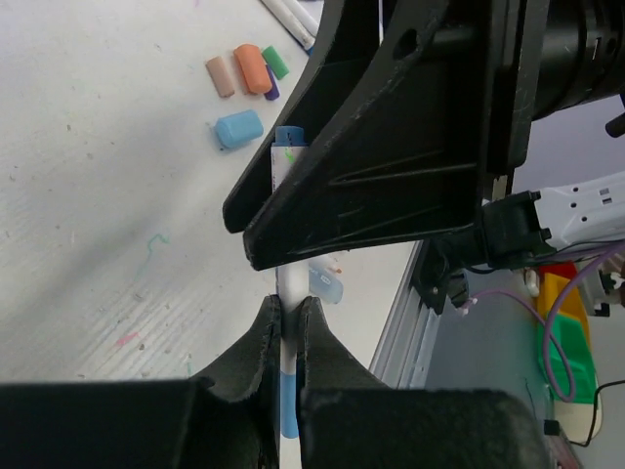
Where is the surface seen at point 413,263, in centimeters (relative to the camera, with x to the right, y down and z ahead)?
(12.4, 3.4, 49.9)

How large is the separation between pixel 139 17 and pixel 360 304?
311 millimetres

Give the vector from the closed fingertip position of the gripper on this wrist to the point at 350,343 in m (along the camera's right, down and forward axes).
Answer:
(0.038, 0.077, 0.217)

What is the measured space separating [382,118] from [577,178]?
744mm

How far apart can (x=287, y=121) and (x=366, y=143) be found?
0.126 feet

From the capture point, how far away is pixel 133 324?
22.0 cm

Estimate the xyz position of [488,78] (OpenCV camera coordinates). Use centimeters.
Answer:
(5.1, -4.7, 11.2)

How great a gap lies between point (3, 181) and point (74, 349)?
92 mm

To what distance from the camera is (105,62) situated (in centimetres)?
24.6

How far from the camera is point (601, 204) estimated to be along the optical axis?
39.4 cm

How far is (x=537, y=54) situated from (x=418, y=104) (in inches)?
1.54

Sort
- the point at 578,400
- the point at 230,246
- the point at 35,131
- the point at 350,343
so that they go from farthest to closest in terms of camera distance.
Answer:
the point at 578,400
the point at 350,343
the point at 230,246
the point at 35,131

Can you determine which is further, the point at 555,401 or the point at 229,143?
the point at 555,401

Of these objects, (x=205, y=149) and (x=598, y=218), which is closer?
(x=205, y=149)

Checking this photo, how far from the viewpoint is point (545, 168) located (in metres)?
0.712

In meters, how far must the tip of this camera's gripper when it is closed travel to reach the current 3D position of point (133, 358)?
0.127

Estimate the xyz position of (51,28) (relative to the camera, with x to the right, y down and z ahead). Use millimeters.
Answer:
(-160, -124, 225)

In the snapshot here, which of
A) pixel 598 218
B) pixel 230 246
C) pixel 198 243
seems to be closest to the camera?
pixel 198 243

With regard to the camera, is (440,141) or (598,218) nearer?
(440,141)

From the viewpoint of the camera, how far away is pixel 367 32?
143 millimetres

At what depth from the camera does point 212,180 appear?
0.288m

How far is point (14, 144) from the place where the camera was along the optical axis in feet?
0.646

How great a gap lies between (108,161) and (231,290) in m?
0.117

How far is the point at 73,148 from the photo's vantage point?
8.59 inches

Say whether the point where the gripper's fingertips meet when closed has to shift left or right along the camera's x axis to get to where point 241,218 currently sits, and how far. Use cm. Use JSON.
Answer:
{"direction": "left", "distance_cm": 2.2}

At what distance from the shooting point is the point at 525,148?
132mm

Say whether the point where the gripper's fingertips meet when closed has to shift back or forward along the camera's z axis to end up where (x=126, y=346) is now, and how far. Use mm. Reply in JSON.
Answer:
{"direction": "forward", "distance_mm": 66}
